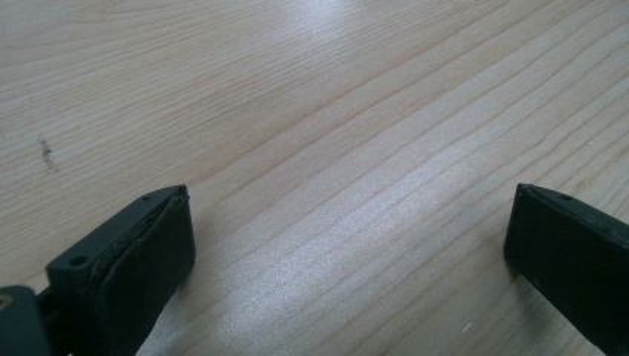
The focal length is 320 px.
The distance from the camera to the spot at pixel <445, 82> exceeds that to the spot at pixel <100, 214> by 2.4 cm.
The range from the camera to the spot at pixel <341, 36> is 13.9 cm.
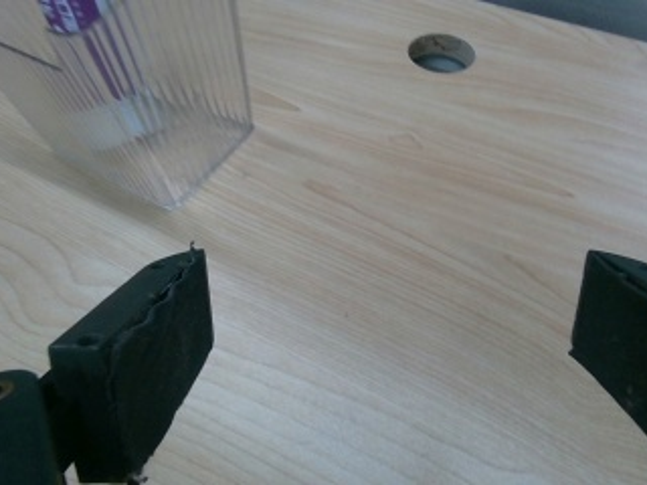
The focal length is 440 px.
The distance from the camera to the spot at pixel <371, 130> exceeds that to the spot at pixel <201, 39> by 7.1 cm.
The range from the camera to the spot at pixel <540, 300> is 20.8 cm.
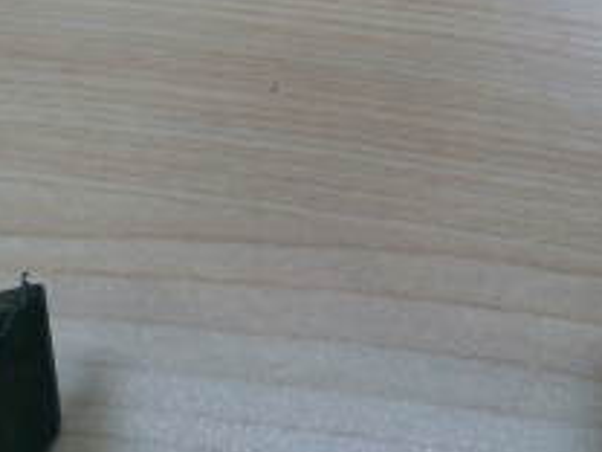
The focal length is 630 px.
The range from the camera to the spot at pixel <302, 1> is 14.1 cm.
